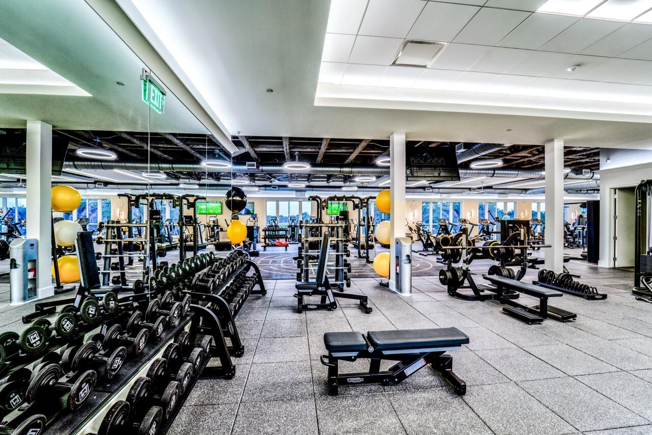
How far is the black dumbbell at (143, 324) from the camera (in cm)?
194.6
